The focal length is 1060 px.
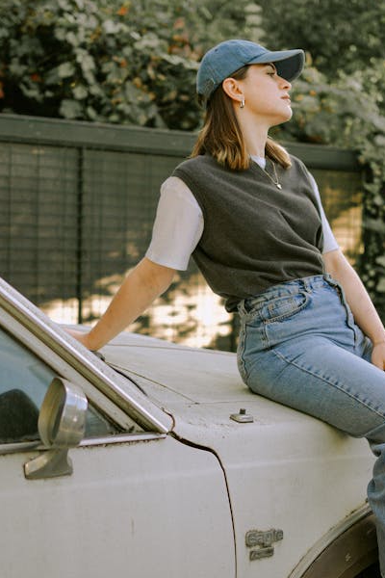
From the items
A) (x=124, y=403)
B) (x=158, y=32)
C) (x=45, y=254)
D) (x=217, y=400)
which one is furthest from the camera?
(x=158, y=32)

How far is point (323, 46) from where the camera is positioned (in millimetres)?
12548

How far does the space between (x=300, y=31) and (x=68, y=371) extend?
10.8 meters

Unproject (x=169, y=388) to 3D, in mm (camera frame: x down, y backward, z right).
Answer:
(272, -2892, -61)

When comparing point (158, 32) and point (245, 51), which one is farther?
point (158, 32)

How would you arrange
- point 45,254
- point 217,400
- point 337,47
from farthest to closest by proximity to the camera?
point 337,47, point 45,254, point 217,400

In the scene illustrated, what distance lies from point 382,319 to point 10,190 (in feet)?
8.67

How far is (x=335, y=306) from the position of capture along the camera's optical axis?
315 cm

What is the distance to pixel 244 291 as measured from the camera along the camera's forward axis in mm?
3058

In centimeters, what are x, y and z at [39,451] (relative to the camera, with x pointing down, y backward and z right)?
(33, -218, -31)

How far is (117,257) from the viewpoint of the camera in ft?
22.4

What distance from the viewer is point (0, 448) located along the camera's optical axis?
7.09 feet

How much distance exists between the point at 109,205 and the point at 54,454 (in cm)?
471

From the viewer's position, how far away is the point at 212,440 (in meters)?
2.53

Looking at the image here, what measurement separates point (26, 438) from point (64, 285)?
4462 millimetres

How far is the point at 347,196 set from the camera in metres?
7.72

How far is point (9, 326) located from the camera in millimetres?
2258

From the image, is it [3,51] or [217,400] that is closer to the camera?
[217,400]

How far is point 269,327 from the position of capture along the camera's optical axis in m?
3.02

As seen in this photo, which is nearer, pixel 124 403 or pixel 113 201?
pixel 124 403

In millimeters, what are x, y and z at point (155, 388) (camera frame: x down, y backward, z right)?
(266, -2838, -99)

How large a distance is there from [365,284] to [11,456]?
5.77 m

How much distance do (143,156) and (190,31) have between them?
69.3 inches
